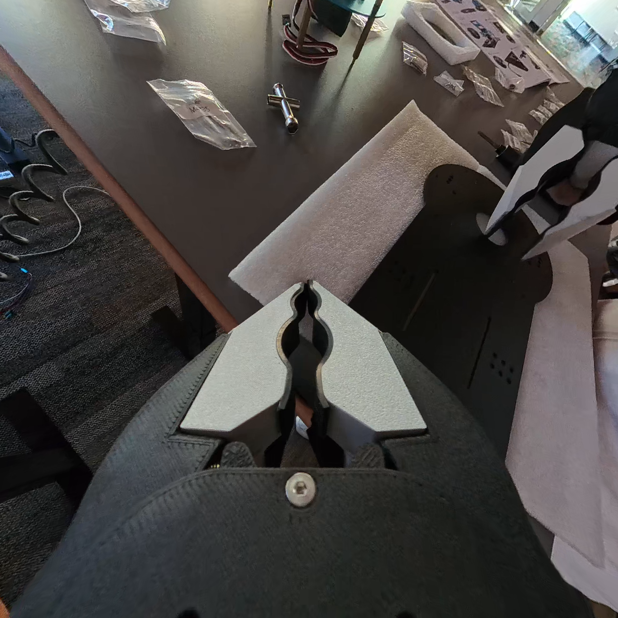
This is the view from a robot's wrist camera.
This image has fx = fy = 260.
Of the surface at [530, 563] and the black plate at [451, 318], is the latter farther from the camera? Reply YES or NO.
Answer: YES
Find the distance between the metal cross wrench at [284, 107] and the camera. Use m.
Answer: 0.201 meters
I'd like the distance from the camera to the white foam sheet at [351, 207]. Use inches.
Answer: 7.6 inches
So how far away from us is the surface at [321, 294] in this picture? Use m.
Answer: 0.120 meters
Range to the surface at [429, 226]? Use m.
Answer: 0.216 meters
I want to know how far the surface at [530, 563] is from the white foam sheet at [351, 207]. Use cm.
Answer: 19.0 centimeters
